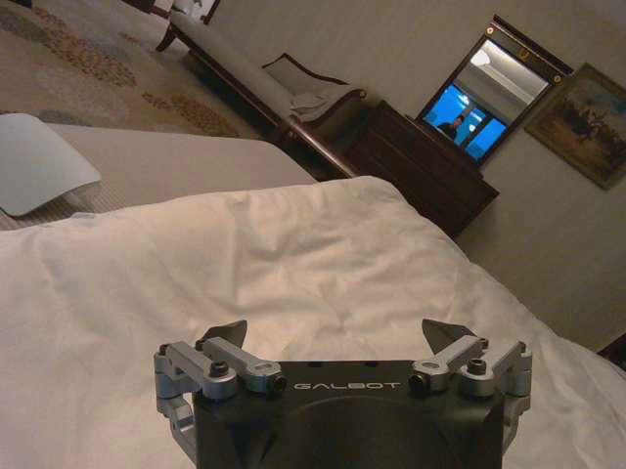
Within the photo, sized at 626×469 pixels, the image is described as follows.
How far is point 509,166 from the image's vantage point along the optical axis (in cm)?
323.0

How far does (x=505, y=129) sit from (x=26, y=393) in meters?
3.551

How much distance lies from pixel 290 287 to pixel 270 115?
2.789 m

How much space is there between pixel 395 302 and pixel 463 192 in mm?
2430

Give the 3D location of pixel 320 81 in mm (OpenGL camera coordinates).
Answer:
(50, 1461, -3551)

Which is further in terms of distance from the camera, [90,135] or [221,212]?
[90,135]

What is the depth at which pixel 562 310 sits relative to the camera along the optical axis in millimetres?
3289

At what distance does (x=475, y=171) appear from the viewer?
122.05 inches

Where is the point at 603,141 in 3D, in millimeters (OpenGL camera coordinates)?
(2242, 766, -2969)

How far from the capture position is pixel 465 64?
124.88 inches

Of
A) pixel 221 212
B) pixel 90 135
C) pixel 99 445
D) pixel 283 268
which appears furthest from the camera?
pixel 90 135

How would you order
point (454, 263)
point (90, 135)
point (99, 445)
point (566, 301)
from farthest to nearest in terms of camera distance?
point (566, 301)
point (454, 263)
point (90, 135)
point (99, 445)

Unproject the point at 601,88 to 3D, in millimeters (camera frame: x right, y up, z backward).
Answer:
(2175, 1152, -2911)

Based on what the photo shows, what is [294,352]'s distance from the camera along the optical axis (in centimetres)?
46.0

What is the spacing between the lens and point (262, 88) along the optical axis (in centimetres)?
312.4

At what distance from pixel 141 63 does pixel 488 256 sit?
321.2 centimetres

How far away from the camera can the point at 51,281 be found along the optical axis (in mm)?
315

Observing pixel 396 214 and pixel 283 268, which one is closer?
pixel 283 268

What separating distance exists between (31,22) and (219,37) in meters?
1.504

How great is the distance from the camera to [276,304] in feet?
1.713

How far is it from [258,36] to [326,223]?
3.573 meters

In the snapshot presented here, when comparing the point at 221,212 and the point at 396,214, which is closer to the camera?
the point at 221,212

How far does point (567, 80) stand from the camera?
297.3cm
